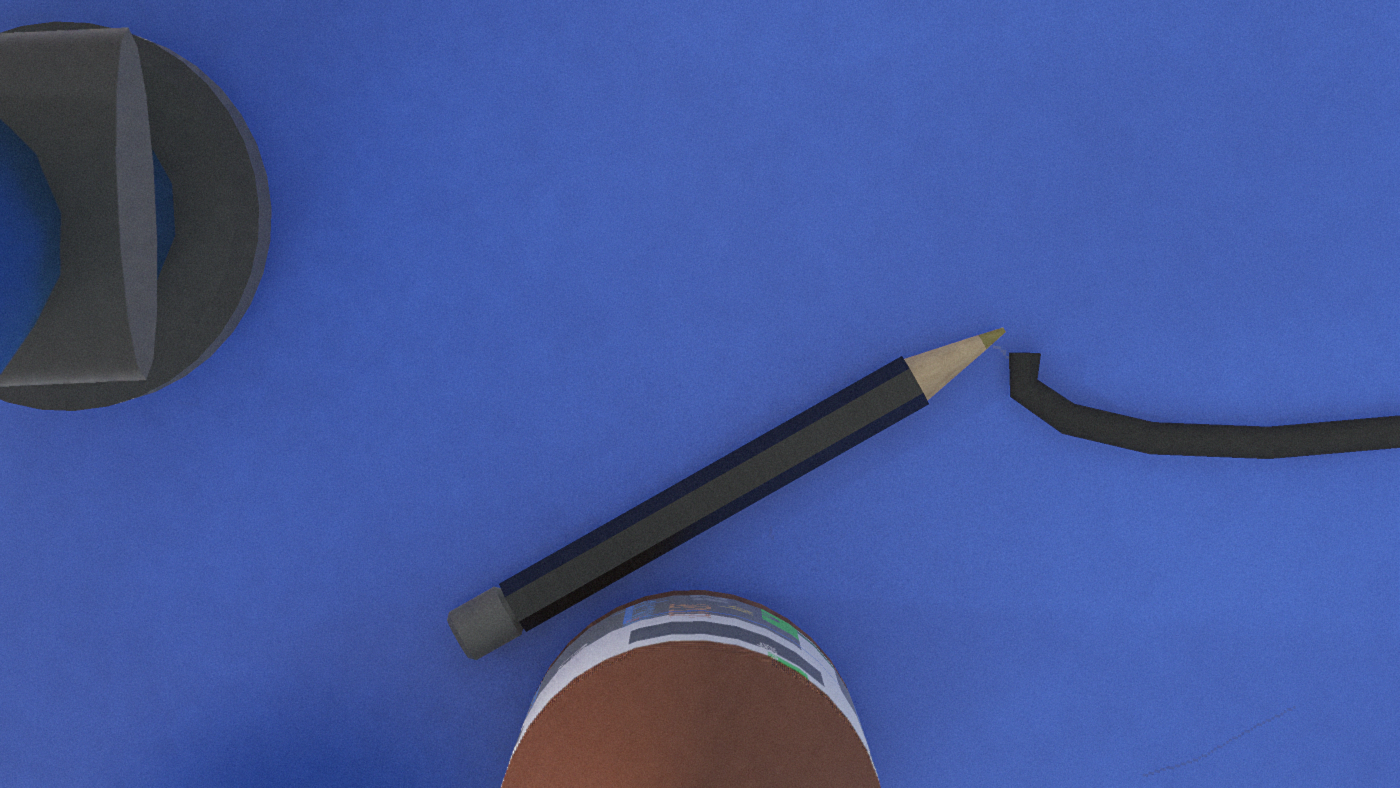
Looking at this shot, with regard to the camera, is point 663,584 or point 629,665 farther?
point 663,584

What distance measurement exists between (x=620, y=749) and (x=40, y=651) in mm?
197

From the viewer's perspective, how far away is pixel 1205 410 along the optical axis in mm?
967

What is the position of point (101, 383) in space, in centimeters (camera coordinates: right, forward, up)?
(-10.6, 93.2, 0.2)

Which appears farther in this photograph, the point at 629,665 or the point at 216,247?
the point at 216,247

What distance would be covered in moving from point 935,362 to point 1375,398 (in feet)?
0.270

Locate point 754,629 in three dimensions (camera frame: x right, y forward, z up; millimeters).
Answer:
(9, 894, -40)

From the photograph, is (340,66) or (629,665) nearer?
(629,665)

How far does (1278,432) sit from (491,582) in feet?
0.483

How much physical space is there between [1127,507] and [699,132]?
0.105 meters

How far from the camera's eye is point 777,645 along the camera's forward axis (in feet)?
2.888

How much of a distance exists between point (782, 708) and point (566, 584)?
146 mm

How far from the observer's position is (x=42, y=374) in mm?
783

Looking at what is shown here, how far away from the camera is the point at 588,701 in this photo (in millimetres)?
821

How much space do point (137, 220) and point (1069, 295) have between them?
234mm

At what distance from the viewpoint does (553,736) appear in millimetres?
820

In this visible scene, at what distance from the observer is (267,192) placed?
37.68 inches

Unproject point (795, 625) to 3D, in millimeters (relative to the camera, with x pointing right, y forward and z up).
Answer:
(18, 965, -43)

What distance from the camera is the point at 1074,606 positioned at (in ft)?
3.175

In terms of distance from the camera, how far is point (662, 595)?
0.960 m

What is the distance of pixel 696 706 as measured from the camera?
81.1 centimetres
